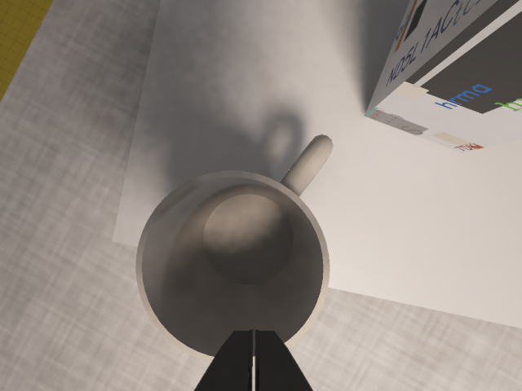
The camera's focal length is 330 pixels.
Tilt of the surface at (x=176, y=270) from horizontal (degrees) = 87 degrees
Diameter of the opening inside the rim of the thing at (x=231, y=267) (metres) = 0.066 m
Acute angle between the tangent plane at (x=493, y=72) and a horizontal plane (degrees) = 90 degrees
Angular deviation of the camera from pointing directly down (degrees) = 2 degrees
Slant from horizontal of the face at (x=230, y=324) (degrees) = 88 degrees
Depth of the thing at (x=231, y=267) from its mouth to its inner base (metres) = 0.077 m
